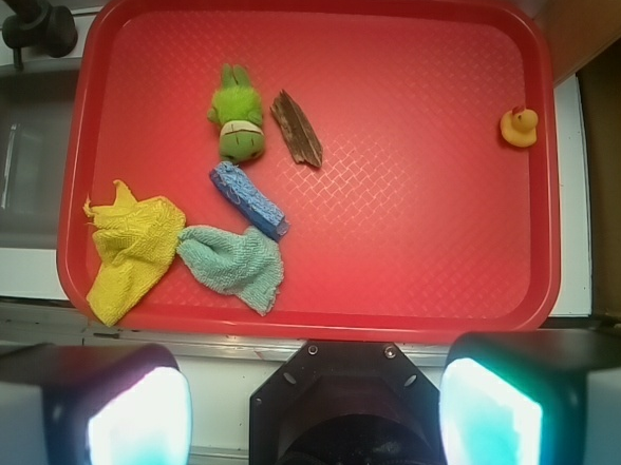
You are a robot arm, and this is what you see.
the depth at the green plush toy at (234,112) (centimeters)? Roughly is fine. About 26 centimeters
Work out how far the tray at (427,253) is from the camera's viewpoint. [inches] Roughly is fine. About 11 inches
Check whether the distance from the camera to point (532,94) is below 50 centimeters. Yep
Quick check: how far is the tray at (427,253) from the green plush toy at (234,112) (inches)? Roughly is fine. About 7 inches
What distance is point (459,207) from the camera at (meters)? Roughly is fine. About 0.29 meters
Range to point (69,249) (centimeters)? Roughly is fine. About 28 centimeters
